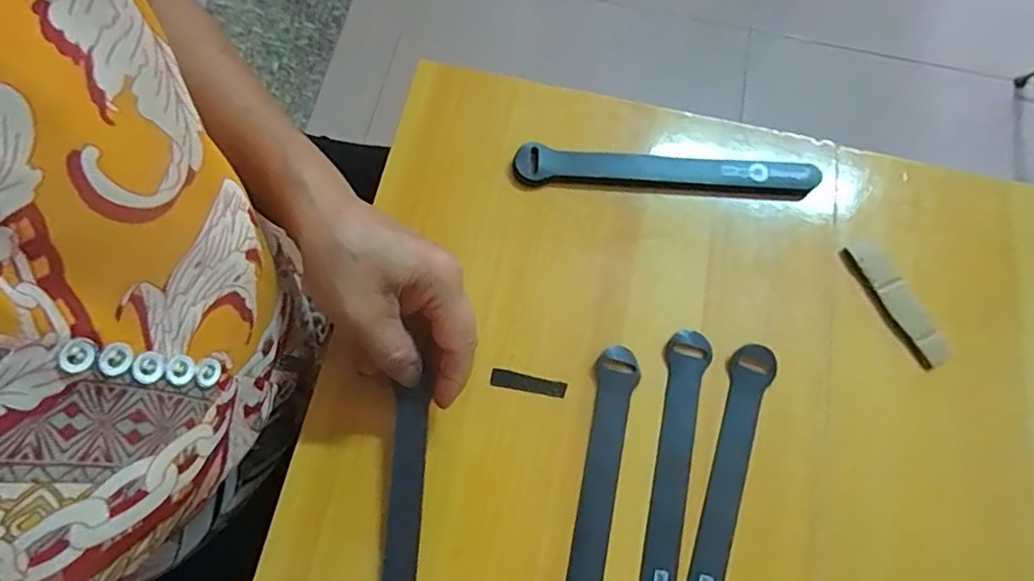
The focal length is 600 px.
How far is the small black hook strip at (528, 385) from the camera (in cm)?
35.1
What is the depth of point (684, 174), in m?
0.386
